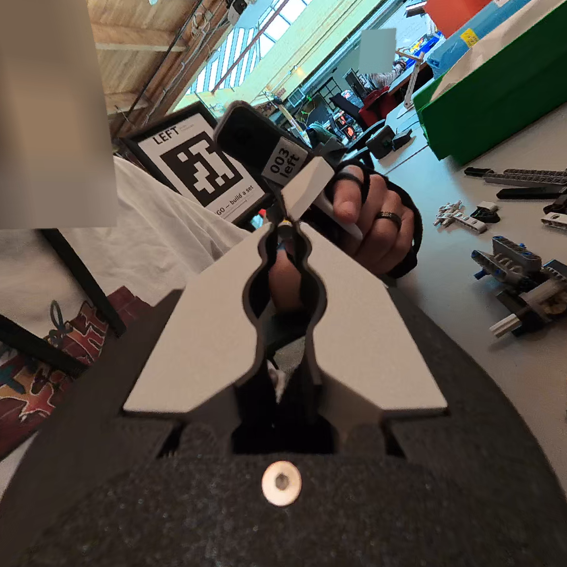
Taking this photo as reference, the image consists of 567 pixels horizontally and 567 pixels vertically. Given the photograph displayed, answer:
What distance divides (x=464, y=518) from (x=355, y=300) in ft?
0.171

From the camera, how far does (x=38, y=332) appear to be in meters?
0.234

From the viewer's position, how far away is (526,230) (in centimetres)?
26.3

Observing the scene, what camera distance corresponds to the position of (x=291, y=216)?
155 mm

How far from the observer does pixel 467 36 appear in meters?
0.919

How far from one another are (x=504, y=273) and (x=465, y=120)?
313 millimetres

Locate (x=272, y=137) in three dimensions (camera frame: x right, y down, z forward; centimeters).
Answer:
(-1.0, -12.9, 27.5)

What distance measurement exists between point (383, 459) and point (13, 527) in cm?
5.7

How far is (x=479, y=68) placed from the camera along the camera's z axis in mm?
373

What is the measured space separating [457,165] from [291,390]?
0.412 m

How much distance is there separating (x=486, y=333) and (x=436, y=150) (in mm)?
326

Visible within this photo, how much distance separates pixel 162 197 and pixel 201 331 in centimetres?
34.7

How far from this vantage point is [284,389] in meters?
0.310

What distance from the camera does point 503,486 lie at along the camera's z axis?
5.5 cm

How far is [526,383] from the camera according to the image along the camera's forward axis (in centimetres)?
17.6

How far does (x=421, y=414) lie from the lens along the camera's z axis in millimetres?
65

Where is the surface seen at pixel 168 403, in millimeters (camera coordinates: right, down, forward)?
(-23, 24, 67)

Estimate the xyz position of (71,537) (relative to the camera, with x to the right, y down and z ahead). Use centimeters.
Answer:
(-2.9, 3.4, 4.7)
